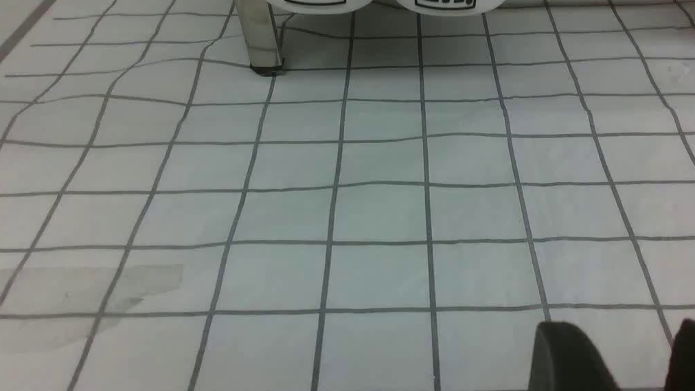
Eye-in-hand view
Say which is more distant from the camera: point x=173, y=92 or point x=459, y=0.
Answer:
point x=173, y=92
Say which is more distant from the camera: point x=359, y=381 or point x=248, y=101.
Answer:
point x=248, y=101
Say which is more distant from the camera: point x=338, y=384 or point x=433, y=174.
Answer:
point x=433, y=174
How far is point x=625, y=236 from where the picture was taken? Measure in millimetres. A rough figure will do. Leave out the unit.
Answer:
285
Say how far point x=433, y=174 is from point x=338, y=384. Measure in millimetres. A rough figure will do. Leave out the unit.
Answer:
132
